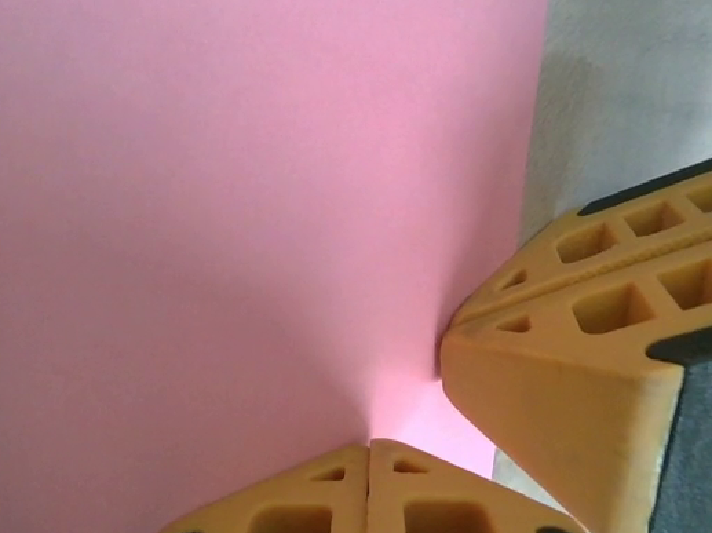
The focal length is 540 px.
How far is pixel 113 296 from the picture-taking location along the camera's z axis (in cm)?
5.1

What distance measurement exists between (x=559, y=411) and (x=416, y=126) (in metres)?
0.046

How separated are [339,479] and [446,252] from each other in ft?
0.125

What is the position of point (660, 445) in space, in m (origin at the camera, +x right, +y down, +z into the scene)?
(0.040, 0.023, 0.069)

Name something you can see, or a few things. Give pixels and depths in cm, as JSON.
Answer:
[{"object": "sheet", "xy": [200, 190], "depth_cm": 5.3}]

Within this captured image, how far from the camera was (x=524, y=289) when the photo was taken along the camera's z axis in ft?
0.300

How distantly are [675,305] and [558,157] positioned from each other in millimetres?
36

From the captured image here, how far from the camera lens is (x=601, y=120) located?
0.104m

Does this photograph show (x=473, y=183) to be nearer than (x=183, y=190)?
No

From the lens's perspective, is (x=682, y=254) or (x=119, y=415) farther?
(x=682, y=254)

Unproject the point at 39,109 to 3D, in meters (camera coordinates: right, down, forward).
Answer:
(-0.025, -0.012, 0.041)

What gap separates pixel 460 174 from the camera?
8.1cm

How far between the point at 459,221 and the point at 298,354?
0.110 feet

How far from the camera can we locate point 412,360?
0.091 m

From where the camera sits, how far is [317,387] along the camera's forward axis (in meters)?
0.077

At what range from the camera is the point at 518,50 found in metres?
0.079

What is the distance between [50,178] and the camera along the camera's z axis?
0.044m

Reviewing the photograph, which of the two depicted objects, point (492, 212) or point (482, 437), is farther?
point (482, 437)
